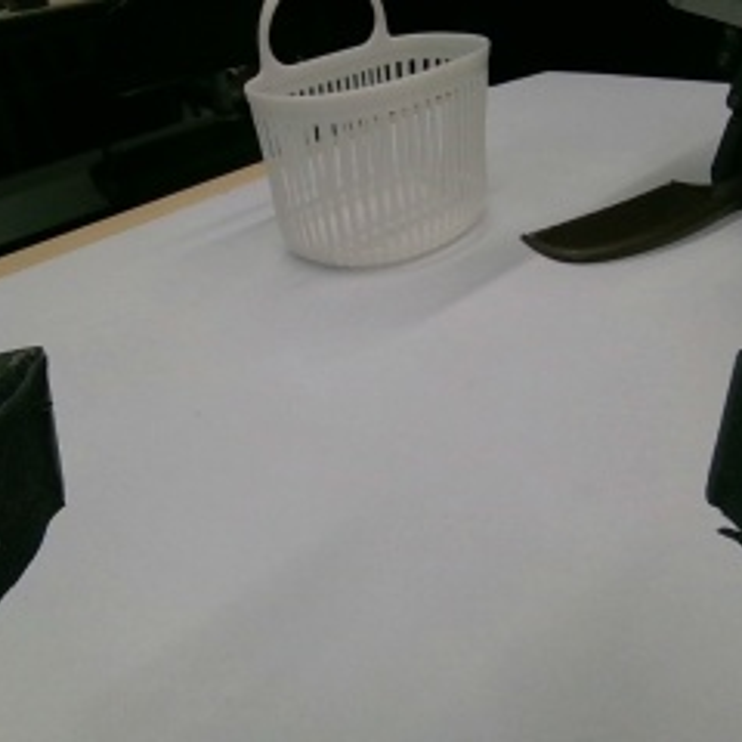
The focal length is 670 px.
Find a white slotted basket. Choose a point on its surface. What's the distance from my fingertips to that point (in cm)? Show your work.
Where the fingertips would meet: at (397, 383), depth ~ 11.2 cm
White slotted basket: at (372, 115), depth ~ 31.7 cm
Ahead = object depth - fingertip depth = 31.7 - 11.2 = 20.5 cm
Right of the fingertips ~ 0.7 cm
Down from the fingertips ~ -12.3 cm
Distance = sqrt(ahead**2 + right**2 + down**2) = sqrt(20.5**2 + 0.7**2 + (-12.3)**2) = 23.9 cm
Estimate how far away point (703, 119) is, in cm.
51.6
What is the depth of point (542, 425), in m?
0.25
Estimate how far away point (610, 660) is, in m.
0.17
